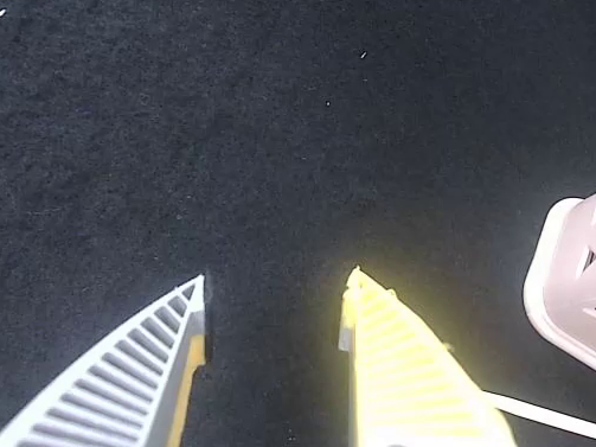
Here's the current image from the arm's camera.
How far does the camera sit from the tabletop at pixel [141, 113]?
Looks like 8.2 in.
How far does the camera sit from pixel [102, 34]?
Looks like 8.4 in.
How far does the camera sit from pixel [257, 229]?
Looks like 8.1 in.
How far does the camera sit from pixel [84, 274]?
Looks like 7.2 in.
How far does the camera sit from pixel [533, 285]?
Looks like 8.9 in.
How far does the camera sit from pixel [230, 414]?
Looks like 7.2 in.
